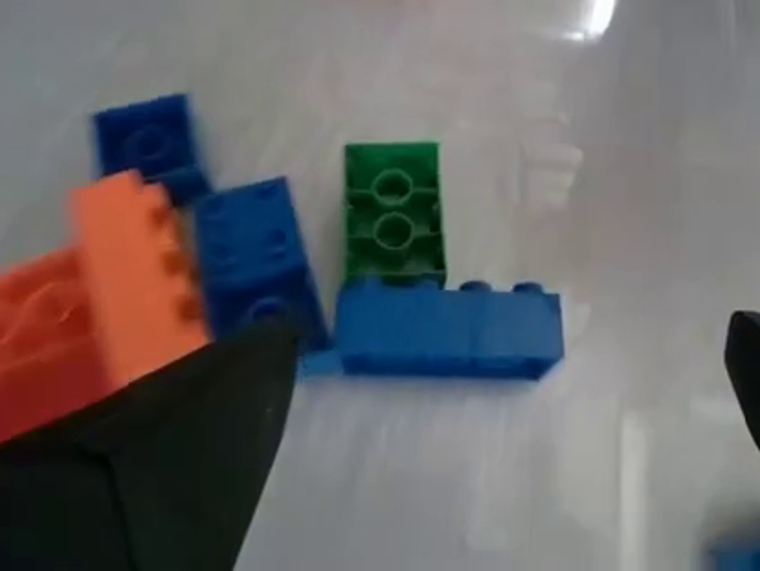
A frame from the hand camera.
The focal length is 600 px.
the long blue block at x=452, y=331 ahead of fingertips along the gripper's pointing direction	0.05 m.
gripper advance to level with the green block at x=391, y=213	0.09 m.
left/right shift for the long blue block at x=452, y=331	Left 0.01 m.
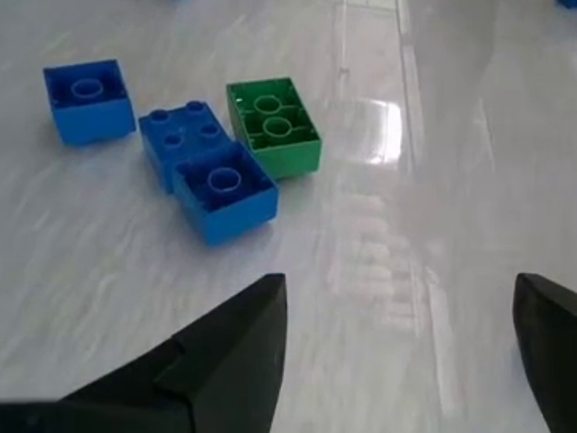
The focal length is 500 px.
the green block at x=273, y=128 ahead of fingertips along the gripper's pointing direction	0.13 m.
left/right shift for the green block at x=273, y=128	Left 0.04 m.
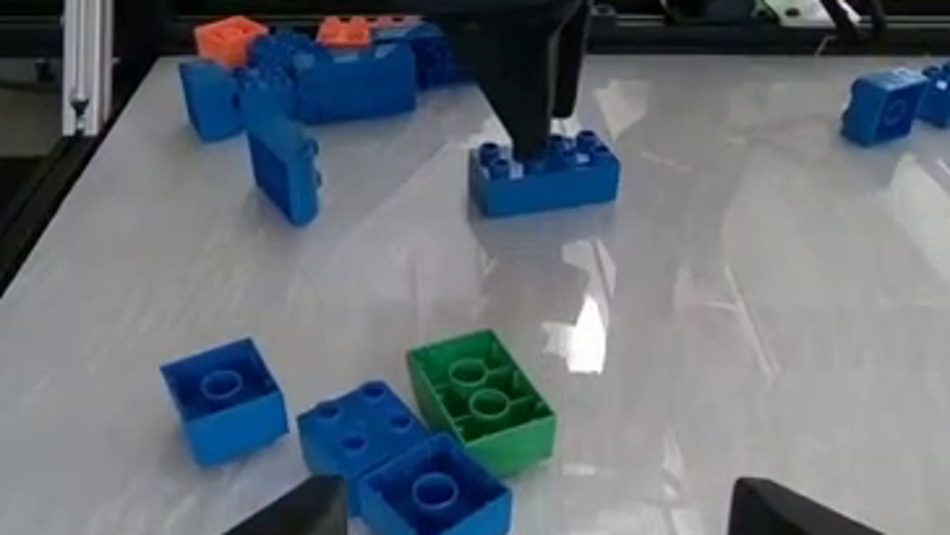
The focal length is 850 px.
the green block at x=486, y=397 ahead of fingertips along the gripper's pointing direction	0.16 m.
